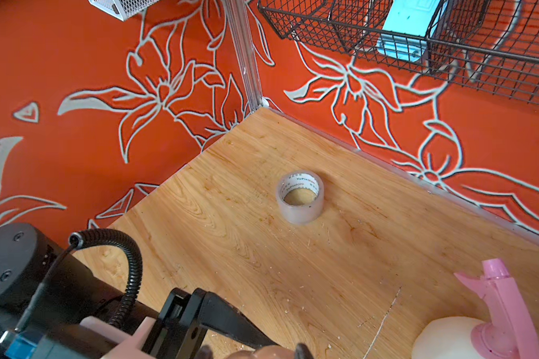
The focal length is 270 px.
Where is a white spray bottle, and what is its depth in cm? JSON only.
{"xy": [465, 351], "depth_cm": 26.0}
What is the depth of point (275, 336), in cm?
42.2
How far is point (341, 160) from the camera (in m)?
0.600
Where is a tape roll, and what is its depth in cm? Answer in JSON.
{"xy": [298, 213], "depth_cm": 50.8}
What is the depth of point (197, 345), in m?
0.209
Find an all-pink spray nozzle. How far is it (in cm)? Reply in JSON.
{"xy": [505, 339], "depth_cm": 22.0}
